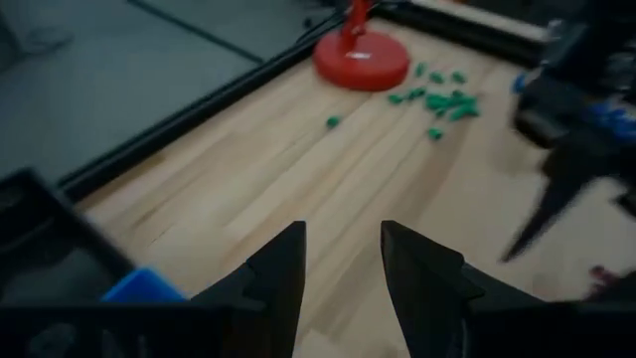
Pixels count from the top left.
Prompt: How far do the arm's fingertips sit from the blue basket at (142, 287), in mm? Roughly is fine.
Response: around 173 mm

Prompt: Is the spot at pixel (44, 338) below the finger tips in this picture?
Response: yes

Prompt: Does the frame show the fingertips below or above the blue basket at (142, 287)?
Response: above

